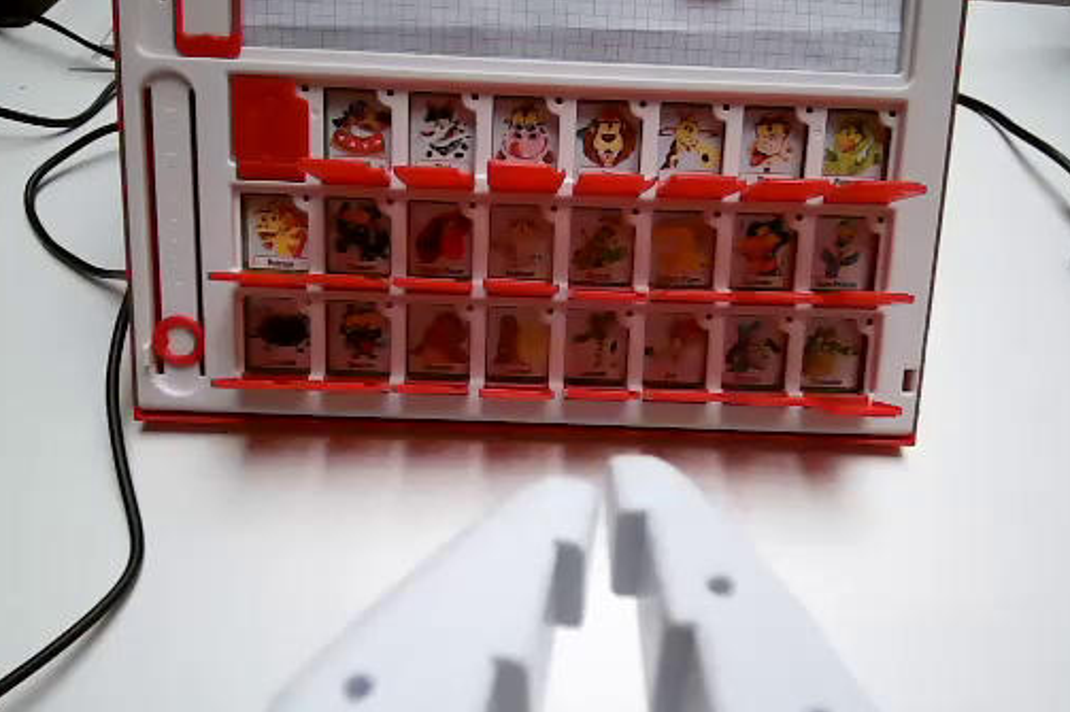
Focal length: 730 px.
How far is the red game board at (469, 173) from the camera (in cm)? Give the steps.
Physical span ~ 30.2 cm
Edge pixels: (126, 170), (940, 178)
Apparent span = sqrt((940 - 126)**2 + (178 - 170)**2) = 814 px
Depth = focal length * physical span / apparent span = 730 * 30.2 / 814 = 27.1 cm
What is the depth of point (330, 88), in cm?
27.1
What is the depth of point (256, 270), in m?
0.285
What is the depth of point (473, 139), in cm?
27.7
